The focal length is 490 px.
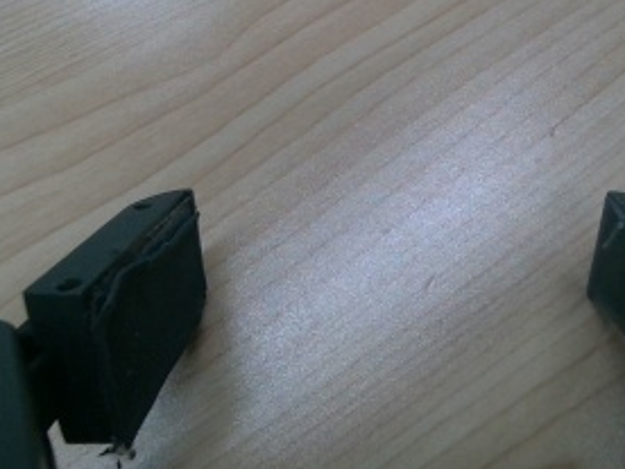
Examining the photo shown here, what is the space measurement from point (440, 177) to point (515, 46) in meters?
0.05

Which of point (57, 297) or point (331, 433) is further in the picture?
point (331, 433)

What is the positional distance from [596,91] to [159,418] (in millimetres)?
127

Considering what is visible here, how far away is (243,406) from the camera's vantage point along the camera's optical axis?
0.317ft

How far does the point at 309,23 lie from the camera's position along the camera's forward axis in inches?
5.30

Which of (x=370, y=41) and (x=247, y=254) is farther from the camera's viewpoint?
(x=370, y=41)

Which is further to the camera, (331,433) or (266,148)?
(266,148)

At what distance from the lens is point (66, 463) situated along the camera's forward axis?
0.10 m

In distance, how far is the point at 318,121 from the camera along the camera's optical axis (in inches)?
4.78

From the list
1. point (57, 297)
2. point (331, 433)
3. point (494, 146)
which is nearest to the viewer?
point (57, 297)

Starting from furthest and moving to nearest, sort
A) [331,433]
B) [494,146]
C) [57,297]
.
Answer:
[494,146] → [331,433] → [57,297]

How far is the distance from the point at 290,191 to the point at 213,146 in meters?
0.02

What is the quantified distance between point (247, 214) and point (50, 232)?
0.04m

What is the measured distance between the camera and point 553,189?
109 mm

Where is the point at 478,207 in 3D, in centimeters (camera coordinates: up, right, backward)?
(0.6, 3.8, -10.9)

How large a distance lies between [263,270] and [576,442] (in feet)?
0.23

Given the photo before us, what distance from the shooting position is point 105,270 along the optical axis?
0.07m

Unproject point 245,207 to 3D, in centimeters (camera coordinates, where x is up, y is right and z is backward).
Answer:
(0.6, -1.5, -11.4)

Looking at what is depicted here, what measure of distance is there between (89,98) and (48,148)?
16mm

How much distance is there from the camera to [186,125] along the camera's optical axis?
0.12 m

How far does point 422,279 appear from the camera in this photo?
10.3cm

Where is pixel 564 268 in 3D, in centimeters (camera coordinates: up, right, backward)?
(-0.7, 5.5, -10.2)

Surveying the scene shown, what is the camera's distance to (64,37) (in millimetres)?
138
